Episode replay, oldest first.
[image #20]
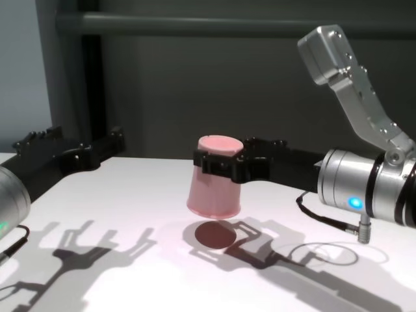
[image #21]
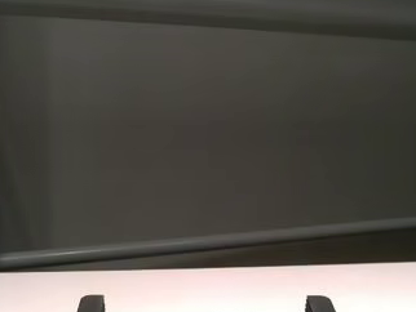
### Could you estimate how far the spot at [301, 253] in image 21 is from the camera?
The spot at [301, 253] in image 21 sits about 110.7 centimetres away.

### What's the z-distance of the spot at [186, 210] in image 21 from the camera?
It's roughly 97.0 centimetres from the lens.

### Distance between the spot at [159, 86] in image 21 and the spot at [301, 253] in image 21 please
About 49.8 centimetres, straight-line.

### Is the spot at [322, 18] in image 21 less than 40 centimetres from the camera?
no

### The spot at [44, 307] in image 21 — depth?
It's roughly 39.2 centimetres from the lens.

